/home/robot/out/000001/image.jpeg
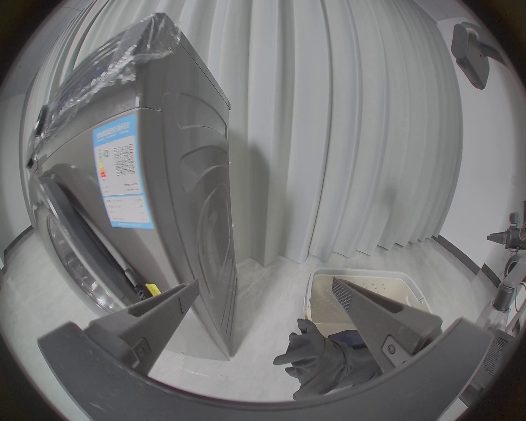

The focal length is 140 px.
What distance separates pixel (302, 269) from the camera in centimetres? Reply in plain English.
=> Measured from the camera, pixel (302, 269) is 83.4cm away.
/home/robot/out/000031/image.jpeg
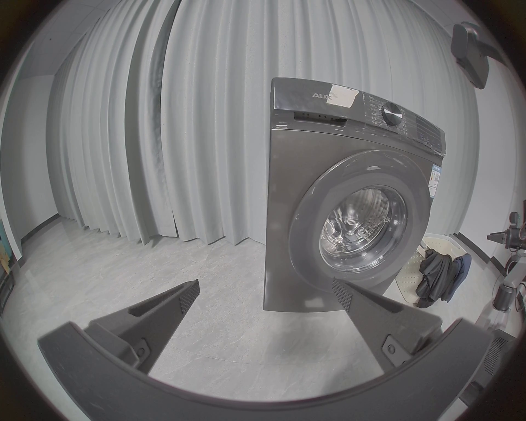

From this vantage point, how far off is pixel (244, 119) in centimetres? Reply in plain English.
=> The range from the camera to pixel (244, 119) is 75.3cm.
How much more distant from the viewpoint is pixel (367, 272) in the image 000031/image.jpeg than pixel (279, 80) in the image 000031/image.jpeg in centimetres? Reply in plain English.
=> From the viewpoint, pixel (367, 272) in the image 000031/image.jpeg is farther than pixel (279, 80) in the image 000031/image.jpeg by approximately 15.9cm.
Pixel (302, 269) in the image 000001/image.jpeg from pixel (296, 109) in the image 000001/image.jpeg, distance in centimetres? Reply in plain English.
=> Pixel (296, 109) in the image 000001/image.jpeg lies at a distance from pixel (302, 269) in the image 000001/image.jpeg of about 88.7cm.
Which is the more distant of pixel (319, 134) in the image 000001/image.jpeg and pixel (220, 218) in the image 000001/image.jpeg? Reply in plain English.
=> Comparing pixel (319, 134) in the image 000001/image.jpeg with pixel (220, 218) in the image 000001/image.jpeg, the object at greater depth is pixel (319, 134) in the image 000001/image.jpeg.
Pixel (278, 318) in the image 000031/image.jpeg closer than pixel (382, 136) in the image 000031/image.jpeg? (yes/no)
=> No.
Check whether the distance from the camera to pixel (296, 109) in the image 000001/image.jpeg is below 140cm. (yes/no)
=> Yes.
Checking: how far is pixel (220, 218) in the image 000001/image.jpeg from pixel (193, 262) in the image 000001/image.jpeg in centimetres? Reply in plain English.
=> In the real scene, pixel (220, 218) in the image 000001/image.jpeg and pixel (193, 262) in the image 000001/image.jpeg are separated by 17.7cm, point to point.
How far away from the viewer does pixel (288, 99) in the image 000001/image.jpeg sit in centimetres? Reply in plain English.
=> Relative to the camera, pixel (288, 99) in the image 000001/image.jpeg sits at a depth of 54.1cm.
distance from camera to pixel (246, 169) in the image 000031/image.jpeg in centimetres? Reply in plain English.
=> Pixel (246, 169) in the image 000031/image.jpeg appears at a camera distance of 86.4cm.
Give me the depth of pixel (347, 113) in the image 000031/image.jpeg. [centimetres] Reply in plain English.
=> Pixel (347, 113) in the image 000031/image.jpeg sits 24.4cm from the camera.
